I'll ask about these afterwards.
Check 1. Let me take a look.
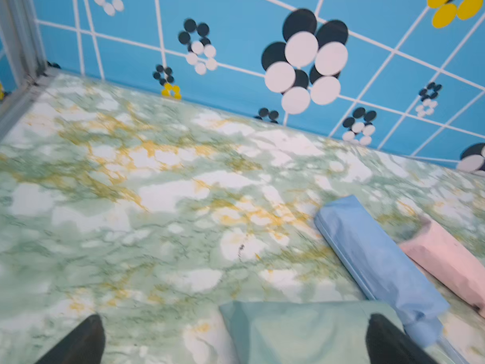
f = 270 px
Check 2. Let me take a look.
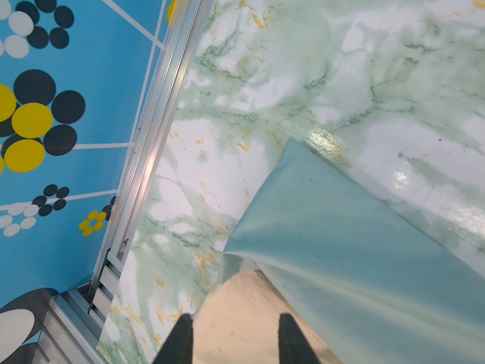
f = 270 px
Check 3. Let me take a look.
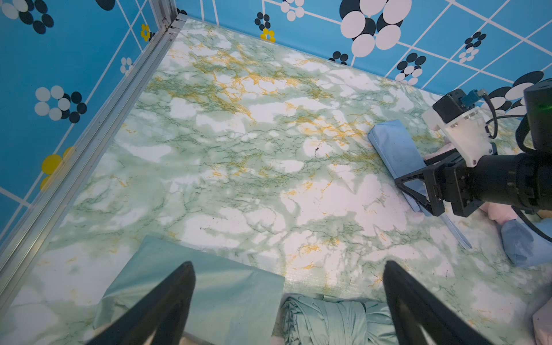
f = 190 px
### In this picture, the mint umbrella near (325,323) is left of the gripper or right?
right

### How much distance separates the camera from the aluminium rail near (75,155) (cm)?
31 cm

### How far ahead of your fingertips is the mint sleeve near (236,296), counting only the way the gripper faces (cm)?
6 cm

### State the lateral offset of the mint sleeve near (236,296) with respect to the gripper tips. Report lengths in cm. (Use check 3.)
5 cm to the left

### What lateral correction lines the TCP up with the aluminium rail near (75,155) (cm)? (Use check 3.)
34 cm to the left

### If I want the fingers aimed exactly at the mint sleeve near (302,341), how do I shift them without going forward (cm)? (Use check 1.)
7 cm to the right, then 15 cm down

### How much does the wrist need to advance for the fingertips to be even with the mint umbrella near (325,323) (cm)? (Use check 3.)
6 cm

